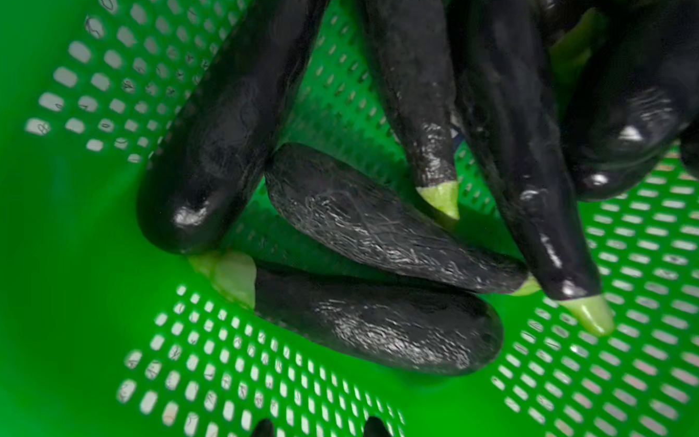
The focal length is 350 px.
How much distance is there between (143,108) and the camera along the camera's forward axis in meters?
0.120

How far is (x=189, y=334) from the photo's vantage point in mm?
130

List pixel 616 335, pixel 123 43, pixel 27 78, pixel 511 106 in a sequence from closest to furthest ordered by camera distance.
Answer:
pixel 27 78
pixel 123 43
pixel 511 106
pixel 616 335

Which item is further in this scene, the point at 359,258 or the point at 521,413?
the point at 521,413

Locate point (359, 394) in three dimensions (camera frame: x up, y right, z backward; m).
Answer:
(-0.084, 0.005, -0.177)

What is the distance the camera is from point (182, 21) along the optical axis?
0.120m

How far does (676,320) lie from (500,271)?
2.90 inches

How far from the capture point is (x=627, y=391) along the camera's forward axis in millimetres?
168

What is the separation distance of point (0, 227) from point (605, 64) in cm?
21.4

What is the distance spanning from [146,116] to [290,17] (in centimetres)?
6.7

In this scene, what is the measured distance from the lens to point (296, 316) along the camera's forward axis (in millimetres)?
152

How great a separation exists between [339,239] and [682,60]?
0.136m

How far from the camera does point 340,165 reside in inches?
6.01

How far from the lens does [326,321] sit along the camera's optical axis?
0.153 meters

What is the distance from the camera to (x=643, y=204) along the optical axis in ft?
0.641

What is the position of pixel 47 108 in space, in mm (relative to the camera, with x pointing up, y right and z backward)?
(28, -83, -90)

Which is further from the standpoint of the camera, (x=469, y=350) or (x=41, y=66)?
(x=469, y=350)

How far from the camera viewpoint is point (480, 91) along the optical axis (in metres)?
0.159

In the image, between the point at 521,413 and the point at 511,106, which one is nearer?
the point at 511,106

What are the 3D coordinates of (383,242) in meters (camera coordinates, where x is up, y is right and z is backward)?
(-0.010, 0.014, -0.157)

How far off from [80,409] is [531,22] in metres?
0.208

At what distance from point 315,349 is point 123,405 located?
3.64 inches

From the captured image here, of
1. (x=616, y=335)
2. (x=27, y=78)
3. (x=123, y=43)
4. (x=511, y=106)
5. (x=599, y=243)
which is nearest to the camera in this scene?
(x=27, y=78)
